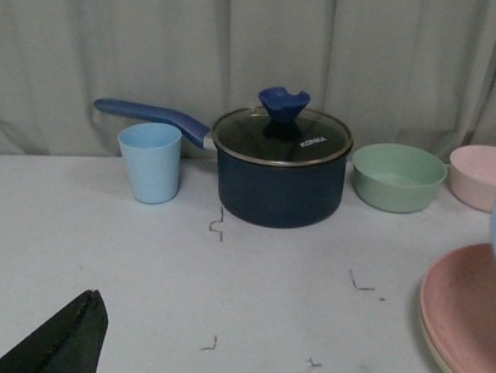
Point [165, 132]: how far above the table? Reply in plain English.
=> It's 8.2 cm up.
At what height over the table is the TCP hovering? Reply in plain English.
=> The tips are 25.6 cm up.
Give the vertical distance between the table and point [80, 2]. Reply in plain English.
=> It's 23.4 cm up.
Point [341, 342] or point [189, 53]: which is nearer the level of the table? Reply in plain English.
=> Point [341, 342] is lower.
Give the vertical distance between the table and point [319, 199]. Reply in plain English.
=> Its height is 3.8 cm.
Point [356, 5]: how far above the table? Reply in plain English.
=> Its height is 23.5 cm.
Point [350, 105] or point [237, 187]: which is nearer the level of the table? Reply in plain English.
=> Point [237, 187] is lower.
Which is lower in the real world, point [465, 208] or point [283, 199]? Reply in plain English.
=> It's point [465, 208].
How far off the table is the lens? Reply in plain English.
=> It's 32.5 cm up.
